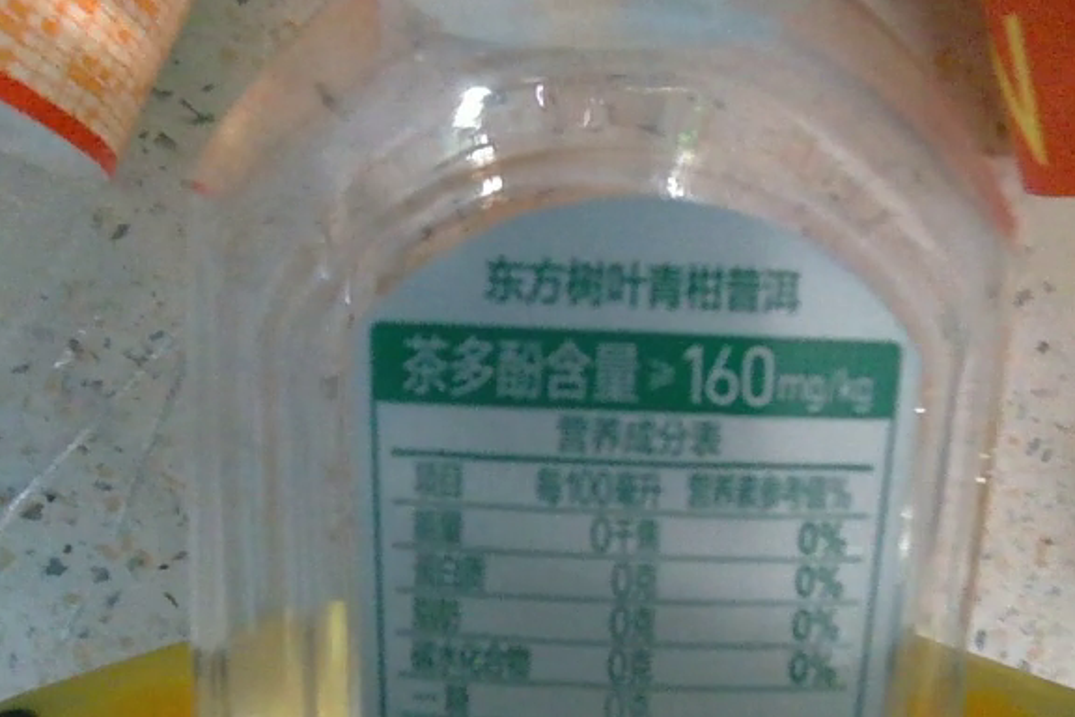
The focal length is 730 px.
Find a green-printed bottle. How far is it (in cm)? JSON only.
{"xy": [596, 346], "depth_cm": 5.3}
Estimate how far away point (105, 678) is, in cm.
6.8
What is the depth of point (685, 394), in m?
0.05
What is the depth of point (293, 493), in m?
0.10
